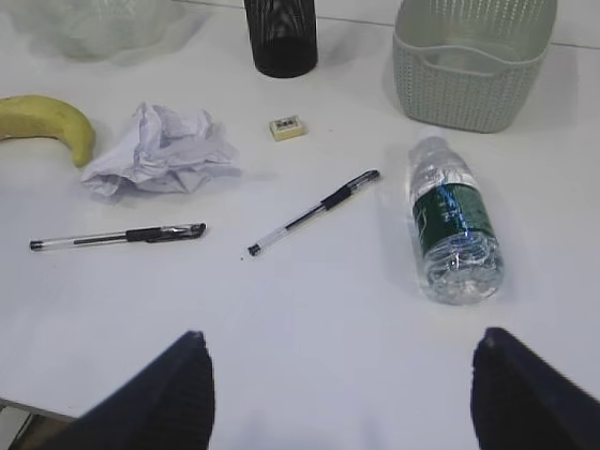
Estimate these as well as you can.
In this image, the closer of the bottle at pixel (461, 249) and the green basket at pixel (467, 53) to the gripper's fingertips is the bottle.
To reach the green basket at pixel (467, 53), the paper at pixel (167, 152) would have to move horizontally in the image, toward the right.
